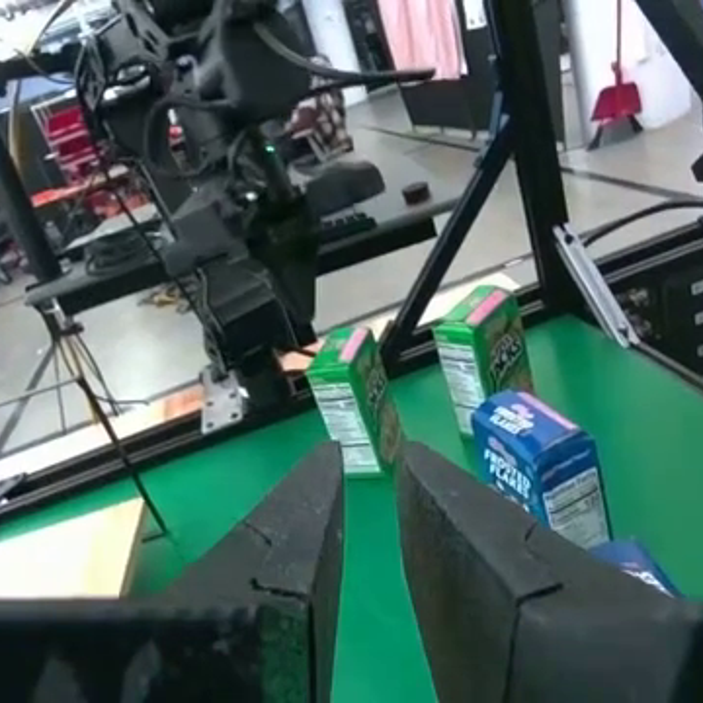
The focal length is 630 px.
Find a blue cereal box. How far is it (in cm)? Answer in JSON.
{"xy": [537, 452], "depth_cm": 35.4}
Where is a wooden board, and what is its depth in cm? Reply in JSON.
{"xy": [69, 559], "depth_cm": 54.7}
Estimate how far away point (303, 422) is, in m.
0.705
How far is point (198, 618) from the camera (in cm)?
3.5
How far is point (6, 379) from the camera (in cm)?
384.3
